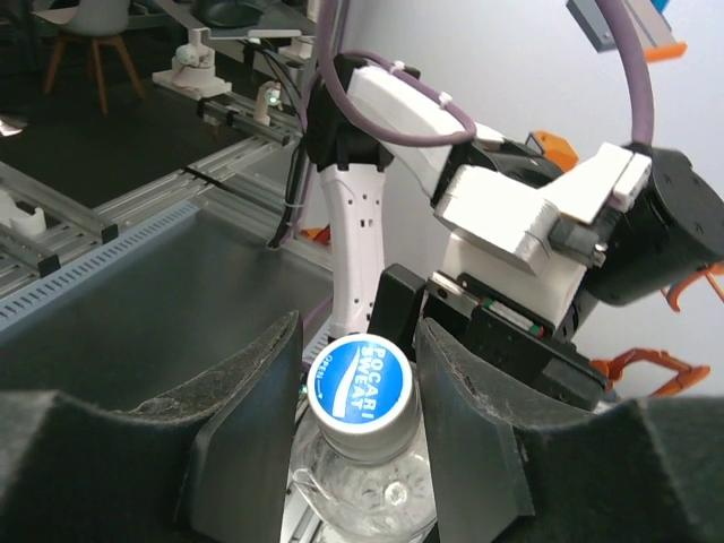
- Measure how far the round bottle cap @ (x=362, y=381) and the point at (x=97, y=112) are from each other. Use meters. Roughly is fine.
- 3.20 m
- Measure how far the point at (x=128, y=132) and the point at (x=268, y=186) are from each other. Use meters. Roughly is fine.
- 2.09 m
- Measure how far the point at (x=639, y=231) and the point at (x=449, y=368) are from each other. Use meters. Roughly is fine.
- 0.16 m
- Measure how far the point at (x=173, y=113) and the point at (x=462, y=388) are from each other. Use meters. Roughly is fine.
- 3.29 m
- Nearer to camera: the point at (x=97, y=112), or the round bottle cap @ (x=362, y=381)?
- The round bottle cap @ (x=362, y=381)
- Need the closer of the point at (x=639, y=231) and the point at (x=128, y=132) to the camera.
- The point at (x=639, y=231)
- Which one is closer to the lens, the point at (x=449, y=368) or the point at (x=173, y=113), in this image?
- The point at (x=449, y=368)
